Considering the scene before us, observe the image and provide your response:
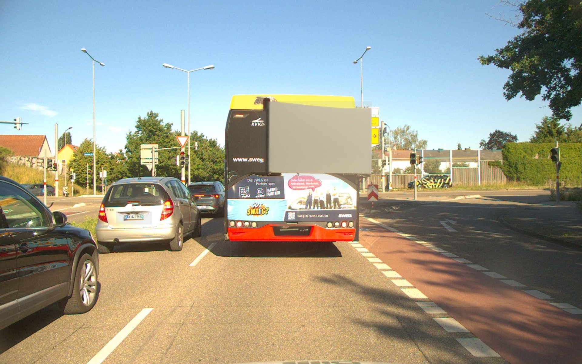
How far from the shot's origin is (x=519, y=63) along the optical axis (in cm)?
1250

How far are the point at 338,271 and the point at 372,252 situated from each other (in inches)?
93.8

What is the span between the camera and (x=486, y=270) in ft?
27.8

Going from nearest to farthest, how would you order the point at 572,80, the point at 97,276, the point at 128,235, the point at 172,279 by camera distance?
the point at 97,276
the point at 172,279
the point at 128,235
the point at 572,80

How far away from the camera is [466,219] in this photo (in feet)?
63.1

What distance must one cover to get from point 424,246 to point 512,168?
60283 mm

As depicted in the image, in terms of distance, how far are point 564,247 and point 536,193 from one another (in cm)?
2929

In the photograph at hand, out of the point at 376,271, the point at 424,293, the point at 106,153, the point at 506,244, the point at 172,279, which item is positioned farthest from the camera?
the point at 106,153

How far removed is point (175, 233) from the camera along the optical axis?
1035 centimetres

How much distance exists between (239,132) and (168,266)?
2.65 metres

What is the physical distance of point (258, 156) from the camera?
898cm

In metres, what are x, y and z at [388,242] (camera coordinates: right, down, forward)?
(2.30, 1.50, 12.12)

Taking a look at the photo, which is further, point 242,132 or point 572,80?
point 572,80

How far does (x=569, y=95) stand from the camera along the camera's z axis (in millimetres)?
15529

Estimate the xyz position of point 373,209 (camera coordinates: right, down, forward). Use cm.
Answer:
(366, 138, 2302)

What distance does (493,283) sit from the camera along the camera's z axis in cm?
747

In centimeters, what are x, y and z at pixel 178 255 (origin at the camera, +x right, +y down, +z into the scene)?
(-241, 150, 1006)

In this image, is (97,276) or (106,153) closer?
(97,276)

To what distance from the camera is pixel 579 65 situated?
48.5 ft

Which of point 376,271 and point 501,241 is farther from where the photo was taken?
point 501,241

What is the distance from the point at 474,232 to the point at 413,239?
2877mm

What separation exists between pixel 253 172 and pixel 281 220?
1.00m

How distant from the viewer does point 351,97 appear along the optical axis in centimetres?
924
